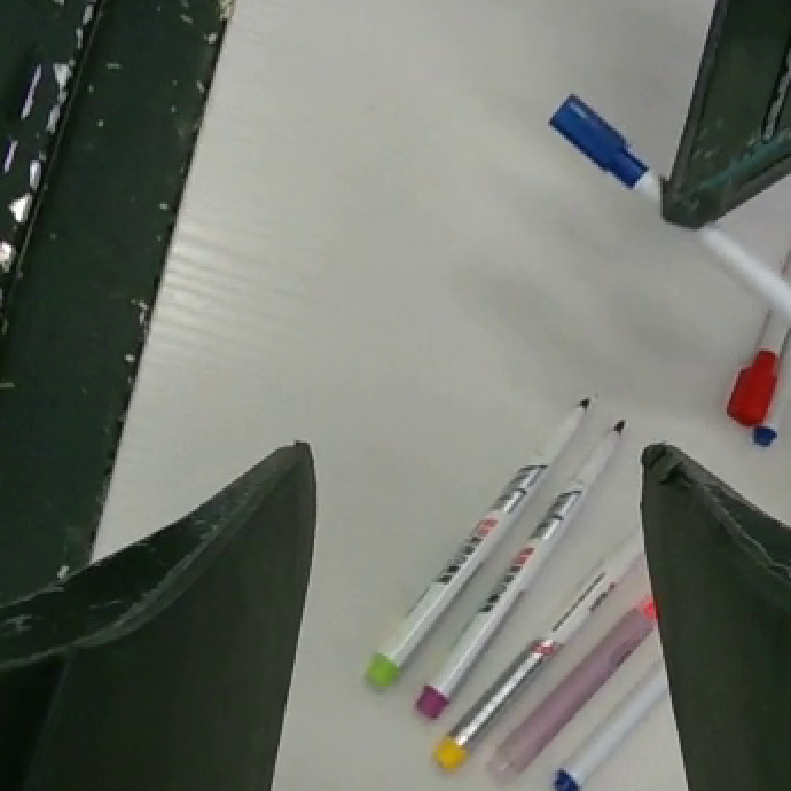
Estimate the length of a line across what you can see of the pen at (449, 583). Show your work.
Physical span ~ 13.4 cm
Opposite edges: (372, 684), (589, 400)
Span in the image = sqrt((589 - 372)**2 + (684 - 400)**2) = 357 px
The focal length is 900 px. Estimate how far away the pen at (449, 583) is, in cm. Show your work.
Depth = focal length * physical span / span in the image = 900 * 13.4 / 357 = 33.8 cm
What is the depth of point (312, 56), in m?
0.340
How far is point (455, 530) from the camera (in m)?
0.323
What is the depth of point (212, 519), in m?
0.108
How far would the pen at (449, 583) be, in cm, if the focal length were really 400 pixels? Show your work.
Depth = focal length * physical span / span in the image = 400 * 13.4 / 357 = 15.0 cm
